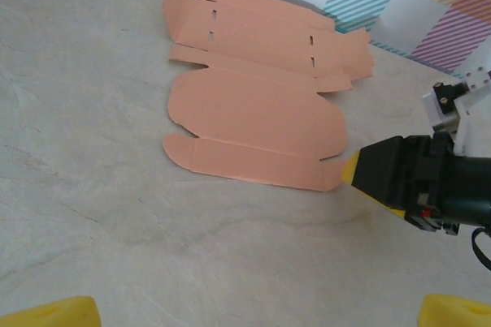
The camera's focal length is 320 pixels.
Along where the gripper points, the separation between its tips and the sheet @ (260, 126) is 30cm.
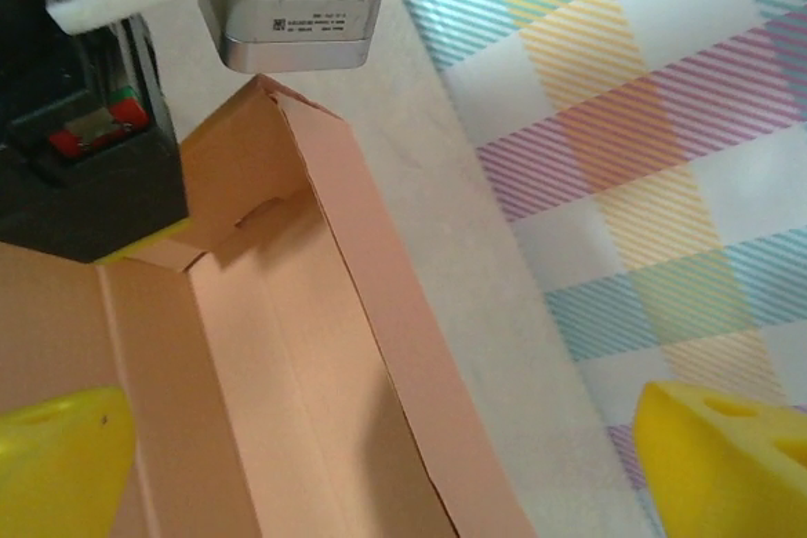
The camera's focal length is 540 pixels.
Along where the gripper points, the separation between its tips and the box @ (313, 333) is 8cm.
